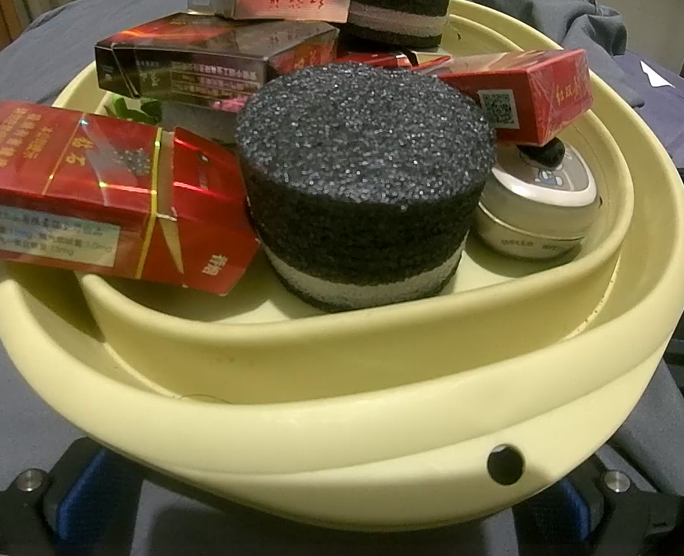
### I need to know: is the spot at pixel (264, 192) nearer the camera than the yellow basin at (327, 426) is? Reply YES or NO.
NO

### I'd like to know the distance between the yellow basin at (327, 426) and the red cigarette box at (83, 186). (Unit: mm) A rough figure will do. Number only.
79

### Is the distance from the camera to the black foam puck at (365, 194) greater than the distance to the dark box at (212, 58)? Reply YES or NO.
NO

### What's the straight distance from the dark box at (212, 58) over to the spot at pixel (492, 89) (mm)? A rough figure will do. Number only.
88

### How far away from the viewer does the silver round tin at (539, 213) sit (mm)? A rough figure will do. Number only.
110

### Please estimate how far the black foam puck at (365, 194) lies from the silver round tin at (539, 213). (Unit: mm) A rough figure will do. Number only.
63

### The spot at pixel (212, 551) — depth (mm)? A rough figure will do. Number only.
80

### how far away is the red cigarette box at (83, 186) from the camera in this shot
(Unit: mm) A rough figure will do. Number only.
80

